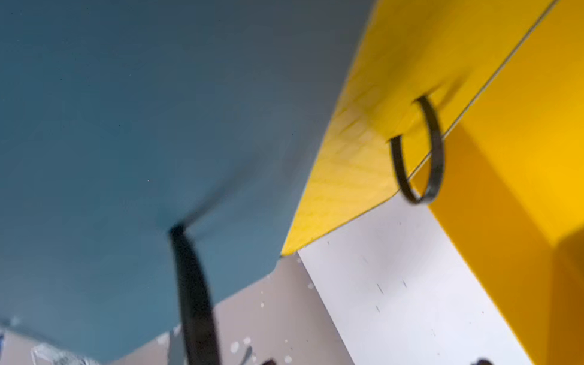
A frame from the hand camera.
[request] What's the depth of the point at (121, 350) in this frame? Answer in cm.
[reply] 16.7 centimetres.
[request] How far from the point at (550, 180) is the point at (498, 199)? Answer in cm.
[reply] 3.1 centimetres.
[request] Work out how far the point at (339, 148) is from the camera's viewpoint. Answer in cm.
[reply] 11.6 centimetres.
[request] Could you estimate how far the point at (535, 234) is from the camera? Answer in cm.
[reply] 21.6 centimetres.
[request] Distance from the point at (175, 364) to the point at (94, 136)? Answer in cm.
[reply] 71.0 centimetres.
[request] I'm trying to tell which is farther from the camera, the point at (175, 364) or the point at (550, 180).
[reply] The point at (175, 364).
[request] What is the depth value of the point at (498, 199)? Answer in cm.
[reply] 22.3 centimetres.
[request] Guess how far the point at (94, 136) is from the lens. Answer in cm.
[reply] 6.0 centimetres.
